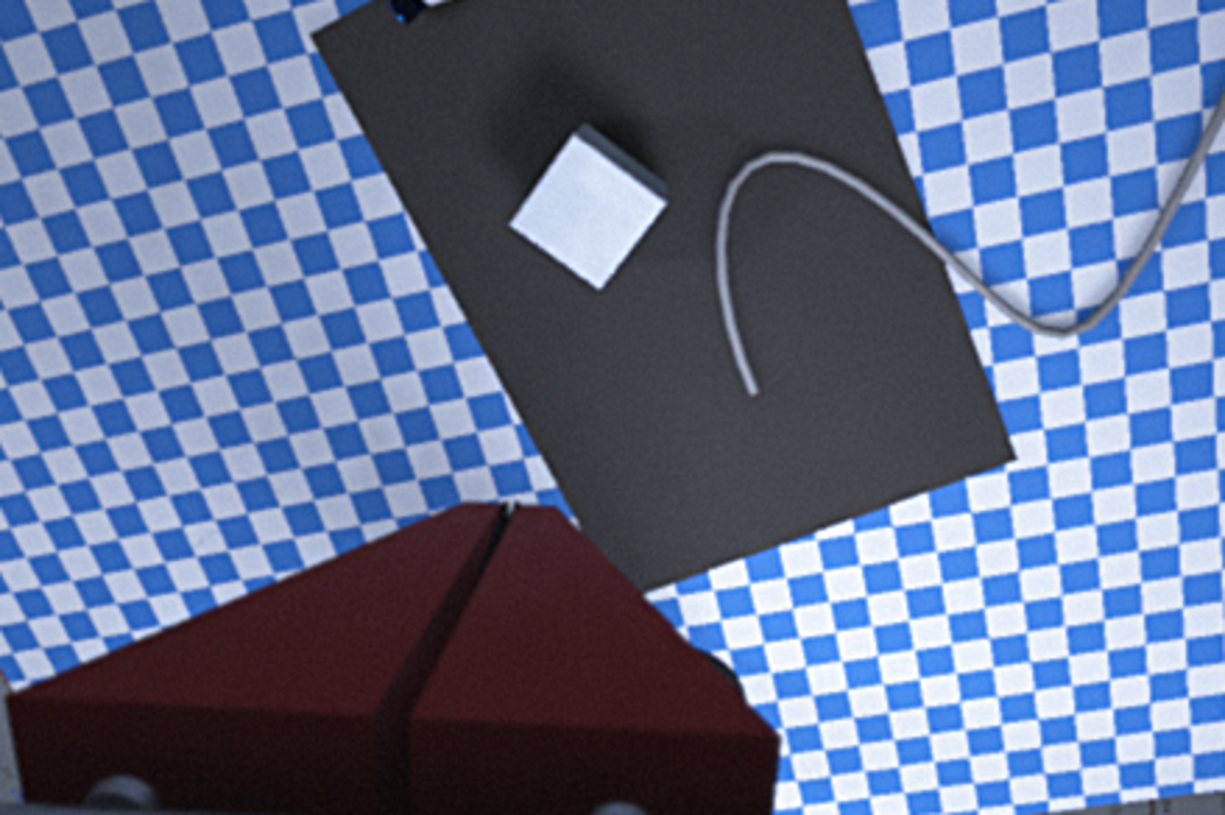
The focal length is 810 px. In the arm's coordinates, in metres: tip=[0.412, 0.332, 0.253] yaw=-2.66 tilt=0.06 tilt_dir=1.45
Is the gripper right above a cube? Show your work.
Cube: pixel (592, 205)
Where the gripper would land: (614, 207)
Error right in the picture: about -0.008 m
Error up in the picture: about 0.001 m
Picture right, in the arm's axes = (cos(yaw), sin(yaw)) = (cos(-2.66), sin(-2.66)) = (-0.886, -0.463)
Picture up, in the arm's axes = (-sin(yaw), cos(yaw)) = (0.463, -0.886)
Move = error right * picture right + error up * picture up = -0.008 * (-0.886, -0.463) + 0.001 * (0.463, -0.886) = (0.008, 0.003) m
New position = tip + move = (0.412, 0.332) + (0.008, 0.003) = (0.420, 0.335) m
Length of the move = sqrt(0.008^2 + 0.003^2) = 0.009 m
Lined up (within 0.02 m)? 0.009 < 0.02, so yes
